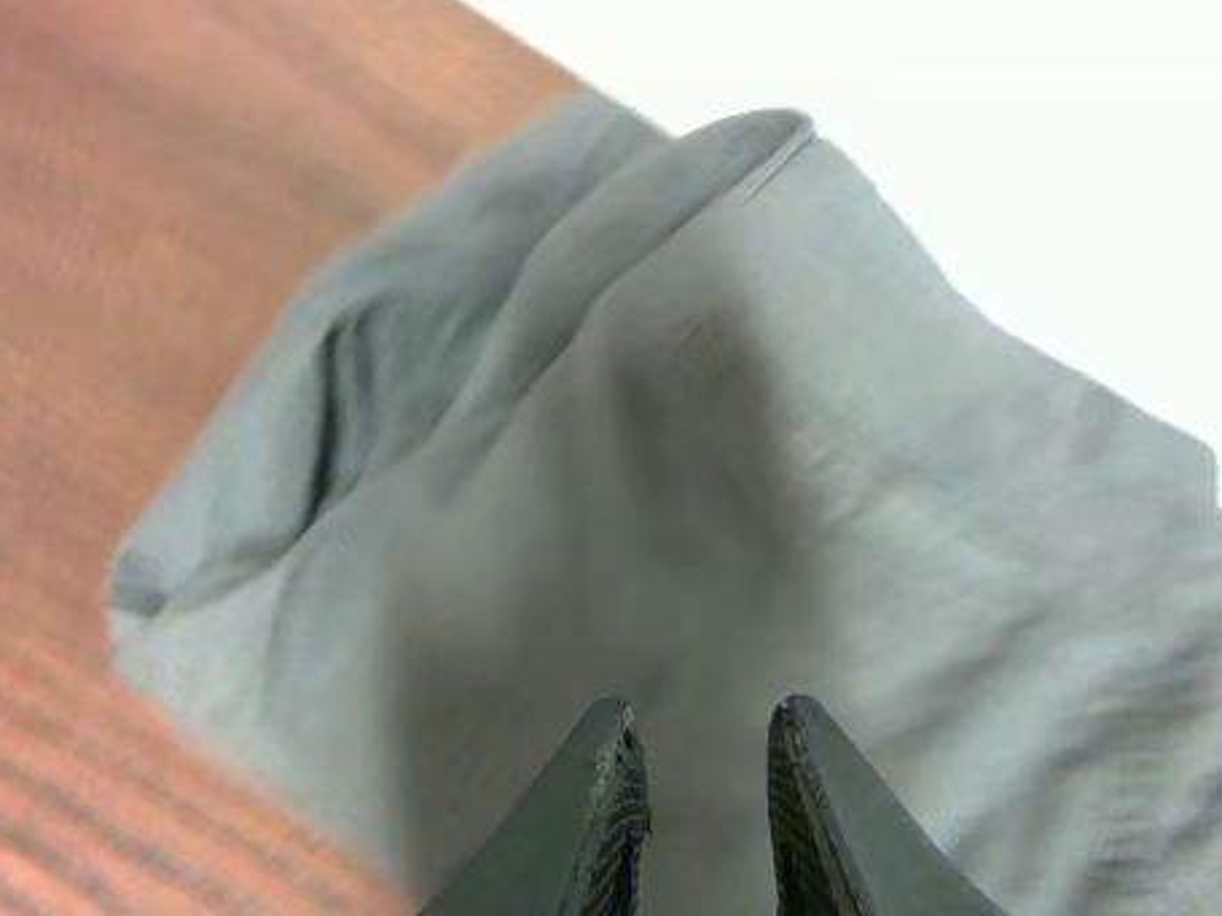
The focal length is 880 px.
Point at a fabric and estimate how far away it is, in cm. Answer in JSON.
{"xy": [632, 449], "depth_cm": 24.2}
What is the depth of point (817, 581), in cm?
25.3
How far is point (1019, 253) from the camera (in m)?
0.31
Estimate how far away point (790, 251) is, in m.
0.28
